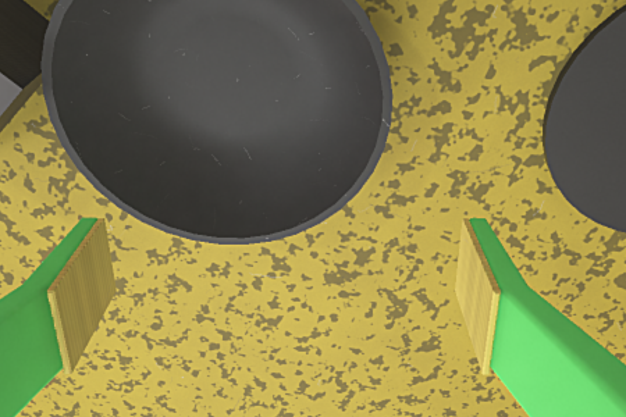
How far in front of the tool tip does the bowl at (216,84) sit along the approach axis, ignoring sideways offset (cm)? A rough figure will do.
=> 8 centimetres ahead.
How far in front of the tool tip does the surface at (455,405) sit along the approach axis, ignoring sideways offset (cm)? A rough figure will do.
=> 10 centimetres ahead.
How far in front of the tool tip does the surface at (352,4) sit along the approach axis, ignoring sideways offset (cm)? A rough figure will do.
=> 5 centimetres ahead.
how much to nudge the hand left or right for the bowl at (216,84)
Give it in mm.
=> About 28 millimetres left.
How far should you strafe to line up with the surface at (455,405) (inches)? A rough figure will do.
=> Best guess: 3 inches right.
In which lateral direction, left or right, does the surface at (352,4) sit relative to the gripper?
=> Right, that's it.
